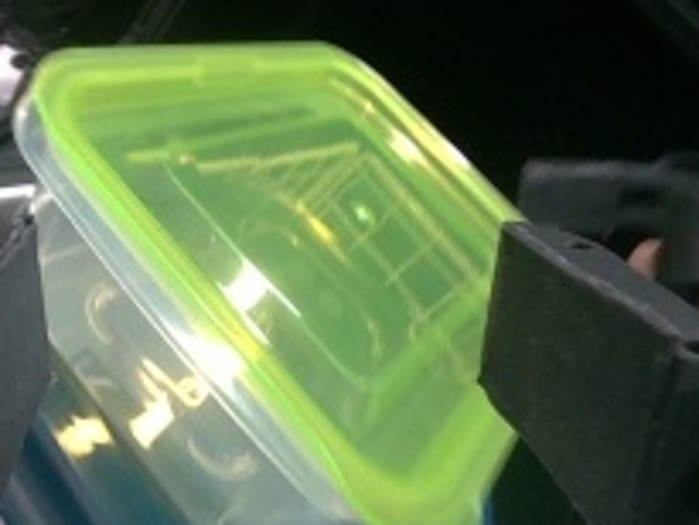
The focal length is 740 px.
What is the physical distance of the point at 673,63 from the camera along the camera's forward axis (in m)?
1.220

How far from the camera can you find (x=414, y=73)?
55.09 inches

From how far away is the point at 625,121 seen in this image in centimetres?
126.1

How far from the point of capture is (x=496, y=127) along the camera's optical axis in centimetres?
135.0

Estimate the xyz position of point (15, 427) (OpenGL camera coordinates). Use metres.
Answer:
(-0.046, -0.023, -0.095)

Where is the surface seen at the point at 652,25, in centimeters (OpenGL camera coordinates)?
(44.8, 35.6, -122.4)

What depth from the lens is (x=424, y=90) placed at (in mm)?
1395

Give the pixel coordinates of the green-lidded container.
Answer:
(264, 291)

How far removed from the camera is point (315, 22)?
146.1 centimetres

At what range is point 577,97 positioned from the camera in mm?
1286

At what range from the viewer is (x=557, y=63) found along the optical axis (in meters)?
1.292
